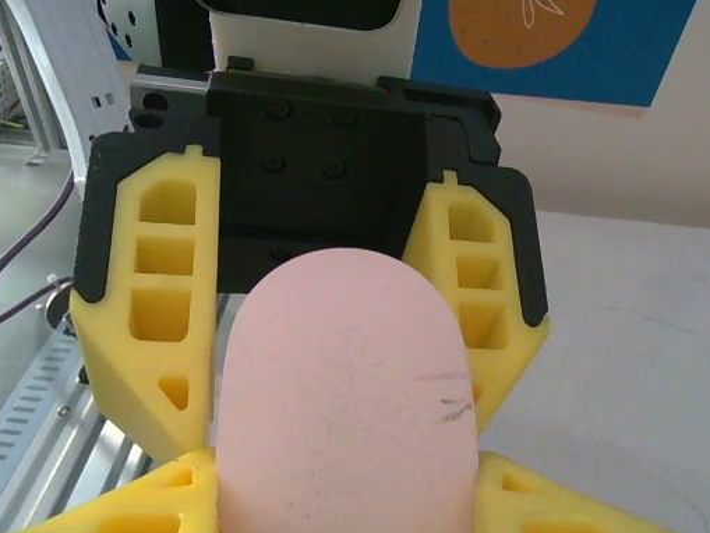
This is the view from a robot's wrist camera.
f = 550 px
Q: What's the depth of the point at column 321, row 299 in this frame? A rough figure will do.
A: About 9 cm
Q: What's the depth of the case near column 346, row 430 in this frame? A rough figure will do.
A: About 8 cm
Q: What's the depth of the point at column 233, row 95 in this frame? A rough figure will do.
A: About 14 cm
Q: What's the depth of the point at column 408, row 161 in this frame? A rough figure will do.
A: About 15 cm
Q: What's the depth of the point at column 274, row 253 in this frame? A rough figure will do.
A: About 16 cm
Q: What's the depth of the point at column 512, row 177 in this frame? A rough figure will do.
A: About 14 cm
